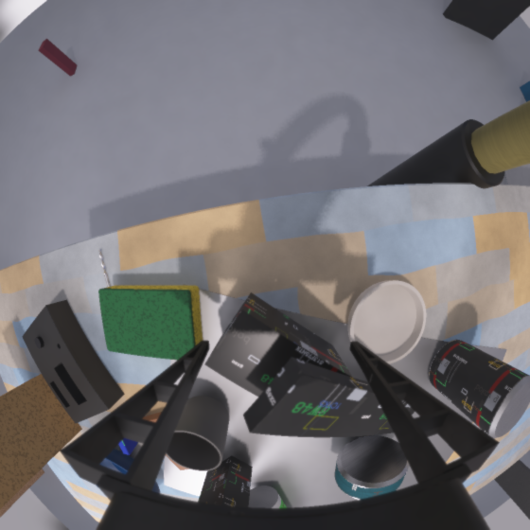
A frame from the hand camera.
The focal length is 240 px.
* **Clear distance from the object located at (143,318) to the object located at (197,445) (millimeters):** 56 mm
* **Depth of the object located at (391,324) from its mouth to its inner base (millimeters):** 12 mm
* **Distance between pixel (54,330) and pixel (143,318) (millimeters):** 134 mm
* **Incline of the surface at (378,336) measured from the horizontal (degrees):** 0 degrees
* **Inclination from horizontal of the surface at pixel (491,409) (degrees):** 89 degrees
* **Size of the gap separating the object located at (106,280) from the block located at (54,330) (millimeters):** 74 mm
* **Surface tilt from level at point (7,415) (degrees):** 90 degrees
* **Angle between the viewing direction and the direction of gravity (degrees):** 4 degrees
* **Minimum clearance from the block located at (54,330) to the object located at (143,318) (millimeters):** 53 mm
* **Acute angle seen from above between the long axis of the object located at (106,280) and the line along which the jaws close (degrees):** 73 degrees
